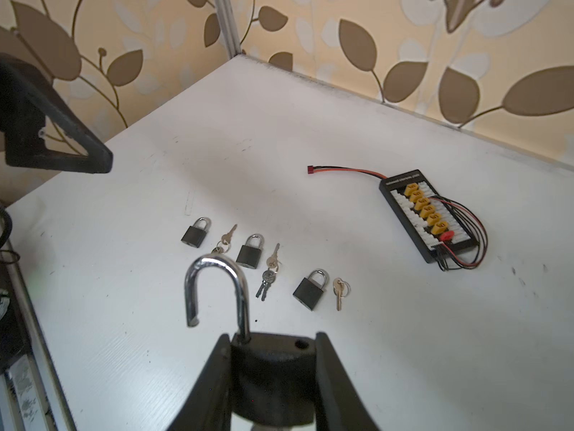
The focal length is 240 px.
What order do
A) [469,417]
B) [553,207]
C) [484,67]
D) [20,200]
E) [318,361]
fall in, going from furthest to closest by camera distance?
[20,200]
[484,67]
[553,207]
[469,417]
[318,361]

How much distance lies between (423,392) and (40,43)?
0.845 meters

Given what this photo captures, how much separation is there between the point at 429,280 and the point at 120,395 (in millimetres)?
417

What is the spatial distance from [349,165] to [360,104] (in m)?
0.180

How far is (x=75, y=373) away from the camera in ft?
1.013

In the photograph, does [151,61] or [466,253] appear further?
[151,61]

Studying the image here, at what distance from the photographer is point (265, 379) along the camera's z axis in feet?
0.230

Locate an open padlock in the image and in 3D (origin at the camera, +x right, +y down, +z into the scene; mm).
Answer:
[273, 376], at (-4, 46, 75)

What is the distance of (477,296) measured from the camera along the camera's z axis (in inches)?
12.56

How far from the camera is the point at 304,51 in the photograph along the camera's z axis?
623mm

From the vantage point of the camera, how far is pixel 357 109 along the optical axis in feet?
1.774

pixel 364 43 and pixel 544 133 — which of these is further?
pixel 364 43

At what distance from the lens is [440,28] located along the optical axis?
1.382 ft

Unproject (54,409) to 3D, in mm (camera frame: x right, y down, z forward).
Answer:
(-288, 223, 288)

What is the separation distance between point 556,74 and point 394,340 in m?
0.437

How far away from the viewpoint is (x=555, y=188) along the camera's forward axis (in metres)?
0.392

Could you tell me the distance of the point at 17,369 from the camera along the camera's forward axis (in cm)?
31.4

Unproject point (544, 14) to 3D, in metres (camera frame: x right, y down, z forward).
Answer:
(0.352, -0.259, 0.342)
